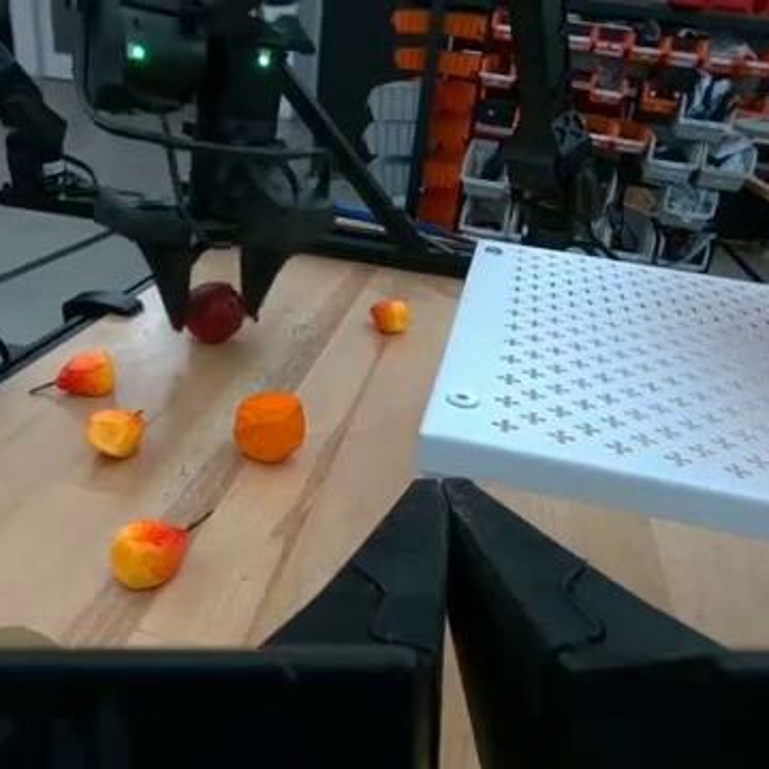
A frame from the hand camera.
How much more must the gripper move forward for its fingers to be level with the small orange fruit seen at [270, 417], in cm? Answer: 26.7 centimeters
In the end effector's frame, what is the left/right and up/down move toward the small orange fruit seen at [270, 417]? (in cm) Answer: 6.9 centimeters left, 9.9 centimeters down
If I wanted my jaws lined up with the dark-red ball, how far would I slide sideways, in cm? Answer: 12.9 centimeters left
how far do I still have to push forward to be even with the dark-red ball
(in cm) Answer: 42.6 centimeters
